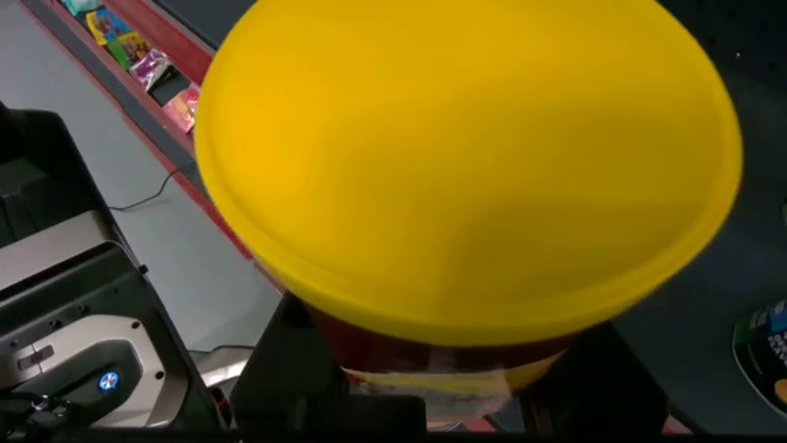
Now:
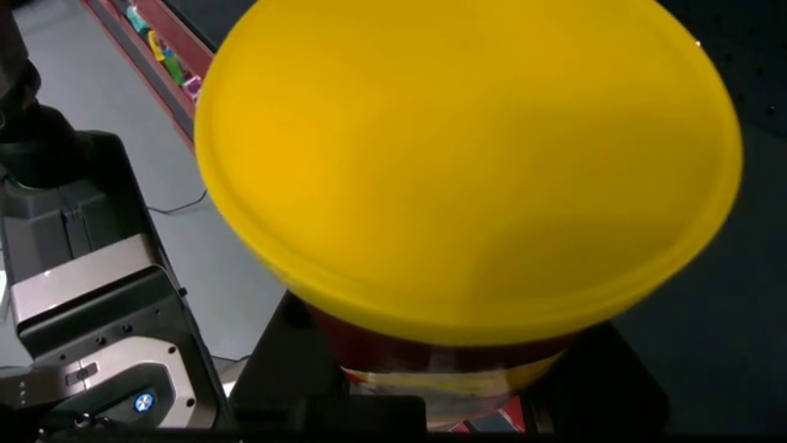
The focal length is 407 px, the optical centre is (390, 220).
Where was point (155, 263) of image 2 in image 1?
[110, 240]
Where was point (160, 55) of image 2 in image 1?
[102, 39]
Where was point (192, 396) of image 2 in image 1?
[161, 369]
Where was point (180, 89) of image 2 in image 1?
[127, 73]
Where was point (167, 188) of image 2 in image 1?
[123, 184]
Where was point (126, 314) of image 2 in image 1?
[80, 295]
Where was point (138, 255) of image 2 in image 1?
[90, 233]
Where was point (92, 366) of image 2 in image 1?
[48, 348]
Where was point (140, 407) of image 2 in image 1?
[105, 386]
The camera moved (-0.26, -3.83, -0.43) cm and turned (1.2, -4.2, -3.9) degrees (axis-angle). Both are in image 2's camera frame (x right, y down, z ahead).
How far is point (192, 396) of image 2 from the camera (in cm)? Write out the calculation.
Same point in image 1: (161, 369)
Lens distortion: small
Corrected for the turn = (161, 369) rotated by (-1.2, 4.2, 3.9) degrees = (188, 358)
Parallax in y = 358 - 396 = -38 px
Pixels from centre = 358 - 220 = 138 px
Depth = (focal length * move down - pixels from centre * move ahead) / parallax = (407 * (-3.83) - 138 * (-0.43)) / (-38) = (-1558.81 - (-59.34)) / (-38) = -1499.47 / (-38) = 39.5 cm
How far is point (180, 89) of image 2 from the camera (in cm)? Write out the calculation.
Same point in image 1: (127, 73)
Lens distortion: small
Corrected for the turn = (127, 73) rotated by (-1.2, 4.2, 3.9) degrees = (179, 73)
Parallax in y = 73 - 89 = -16 px
Pixels from centre = 73 - 220 = -147 px
Depth = (focal length * move down - pixels from centre * move ahead) / parallax = (407 * (-3.83) - (-147) * (-0.43)) / (-16) = (-1558.81 - 63.21) / (-16) = -1622.02 / (-16) = 101.4 cm
